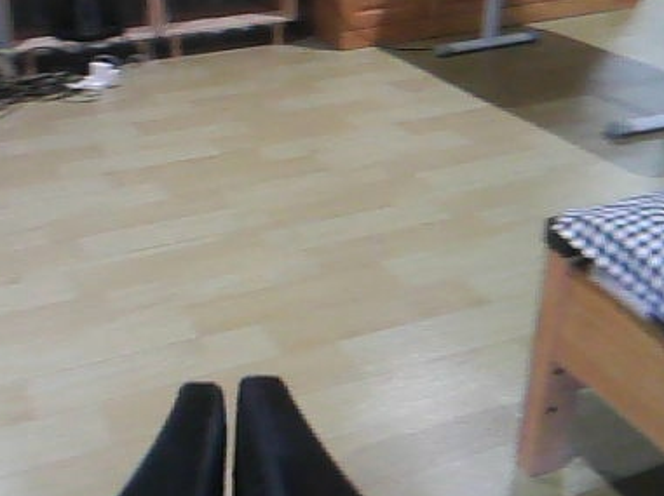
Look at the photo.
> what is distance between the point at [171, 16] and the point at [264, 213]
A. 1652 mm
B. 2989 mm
A
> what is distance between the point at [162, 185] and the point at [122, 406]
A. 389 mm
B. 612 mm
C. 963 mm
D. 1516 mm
C
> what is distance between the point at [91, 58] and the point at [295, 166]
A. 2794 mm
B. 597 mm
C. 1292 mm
C
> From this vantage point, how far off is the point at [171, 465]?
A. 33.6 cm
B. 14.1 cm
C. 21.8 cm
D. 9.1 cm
D
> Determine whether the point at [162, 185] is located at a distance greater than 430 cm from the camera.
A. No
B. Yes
A
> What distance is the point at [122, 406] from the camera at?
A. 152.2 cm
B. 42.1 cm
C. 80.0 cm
A
